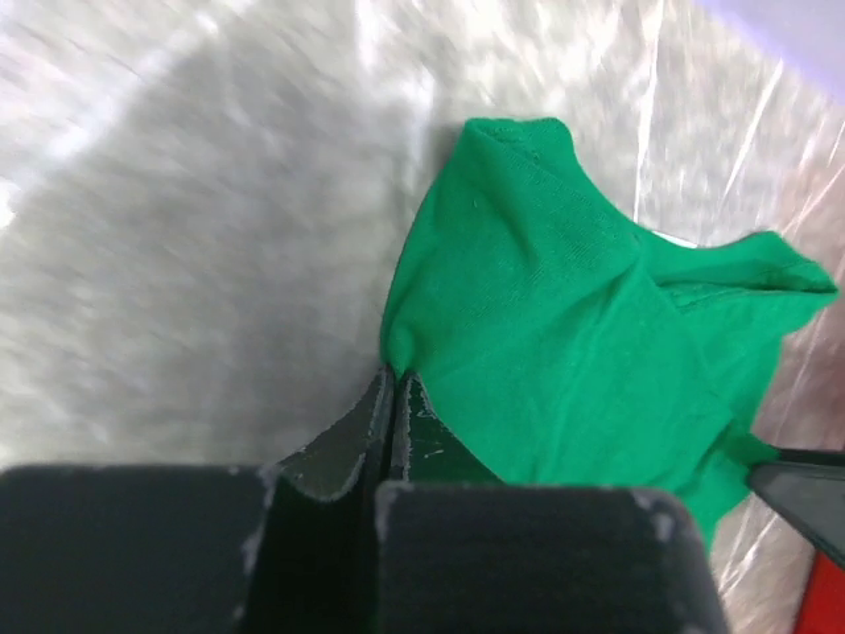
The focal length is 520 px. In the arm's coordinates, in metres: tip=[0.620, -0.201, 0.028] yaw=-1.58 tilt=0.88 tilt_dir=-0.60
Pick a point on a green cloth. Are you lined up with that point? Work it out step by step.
Green cloth: pixel (588, 350)
Going straight down, the gripper lands at: (391, 377)
Gap right in the image ≈ 0.083 m
Gap up in the image ≈ -0.001 m
Image right, in the arm's axes = (cos(yaw), sin(yaw)) = (cos(-1.58), sin(-1.58)) = (-0.009, -1.000)
Image up, in the arm's axes = (-sin(yaw), cos(yaw)) = (1.000, -0.009)
Move = gap right × image right + gap up × image up = 0.083 × (-0.009, -1.000) + (-0.001) × (1.000, -0.009) = (-0.002, -0.083) m
New position = tip + move = (0.620, -0.201) + (-0.002, -0.083) = (0.618, -0.284) m
Distance to move = √((-0.002)² + (-0.083)²) = 0.083 m
Lined up (within 0.02 m)? 0.083 ≥ 0.02, so no
